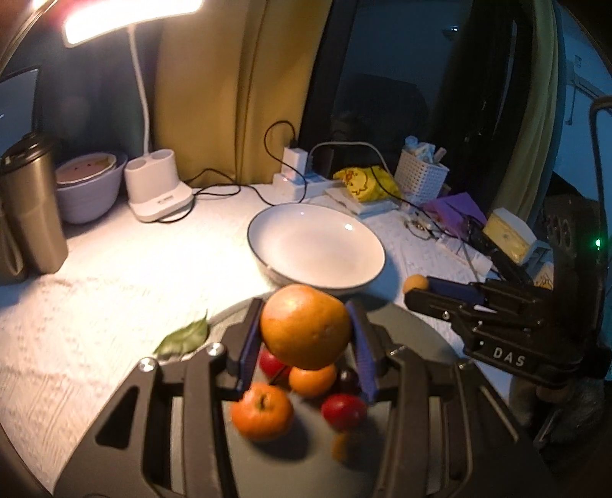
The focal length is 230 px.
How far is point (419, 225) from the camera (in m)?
0.43
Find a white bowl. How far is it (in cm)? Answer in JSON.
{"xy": [317, 246], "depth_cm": 31.8}
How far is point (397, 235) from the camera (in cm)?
39.5
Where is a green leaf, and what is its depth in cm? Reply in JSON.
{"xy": [183, 341], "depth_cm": 17.3}
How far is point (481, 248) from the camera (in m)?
0.39
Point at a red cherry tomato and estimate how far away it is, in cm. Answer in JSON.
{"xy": [343, 412], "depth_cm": 13.2}
